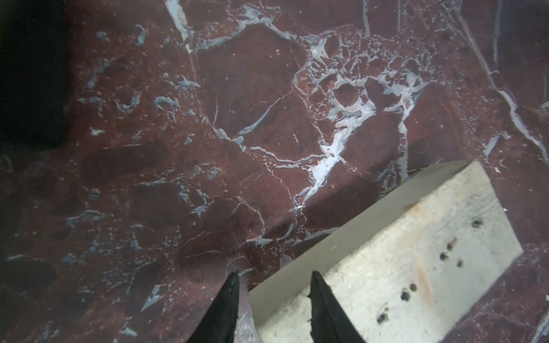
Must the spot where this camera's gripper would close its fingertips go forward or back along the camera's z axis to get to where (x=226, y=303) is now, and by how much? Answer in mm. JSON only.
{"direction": "back", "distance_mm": 22}

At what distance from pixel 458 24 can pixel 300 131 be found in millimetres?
237

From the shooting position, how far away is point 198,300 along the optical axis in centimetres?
13.4

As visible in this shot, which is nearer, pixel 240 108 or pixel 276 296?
pixel 276 296

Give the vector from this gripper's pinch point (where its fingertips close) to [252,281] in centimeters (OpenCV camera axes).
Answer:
(-1.6, 2.7, 4.8)

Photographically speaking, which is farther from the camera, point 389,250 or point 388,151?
point 388,151

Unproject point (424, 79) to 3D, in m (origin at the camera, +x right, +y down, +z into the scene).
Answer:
(0.158, -0.090, 0.203)

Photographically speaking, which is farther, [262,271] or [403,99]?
[403,99]

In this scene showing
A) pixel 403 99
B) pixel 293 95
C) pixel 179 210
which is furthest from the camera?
pixel 403 99

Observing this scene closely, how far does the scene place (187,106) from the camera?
147mm

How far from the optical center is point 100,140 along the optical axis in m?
0.132

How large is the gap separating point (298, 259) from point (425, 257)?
0.283 feet

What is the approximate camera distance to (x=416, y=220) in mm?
134

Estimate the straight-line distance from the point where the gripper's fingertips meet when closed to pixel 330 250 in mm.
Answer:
56

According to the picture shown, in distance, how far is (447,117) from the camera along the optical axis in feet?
0.669

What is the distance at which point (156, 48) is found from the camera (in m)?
0.147

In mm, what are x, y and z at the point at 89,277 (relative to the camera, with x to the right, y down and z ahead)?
(-118, 63, 122)

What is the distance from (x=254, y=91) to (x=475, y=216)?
0.635 feet

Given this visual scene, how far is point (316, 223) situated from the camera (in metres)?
0.159

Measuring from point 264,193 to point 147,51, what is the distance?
134 millimetres

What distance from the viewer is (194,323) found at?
13.2 cm

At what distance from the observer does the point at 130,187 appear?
0.133m

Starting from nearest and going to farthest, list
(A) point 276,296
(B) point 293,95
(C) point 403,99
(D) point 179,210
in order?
(A) point 276,296
(D) point 179,210
(B) point 293,95
(C) point 403,99

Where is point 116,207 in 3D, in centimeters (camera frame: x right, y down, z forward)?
(-10.6, 2.3, 13.0)

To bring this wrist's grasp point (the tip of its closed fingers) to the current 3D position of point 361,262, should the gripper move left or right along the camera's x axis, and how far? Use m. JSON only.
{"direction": "right", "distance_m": 0.055}

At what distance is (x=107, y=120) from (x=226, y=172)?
0.088m

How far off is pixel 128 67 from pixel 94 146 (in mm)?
58
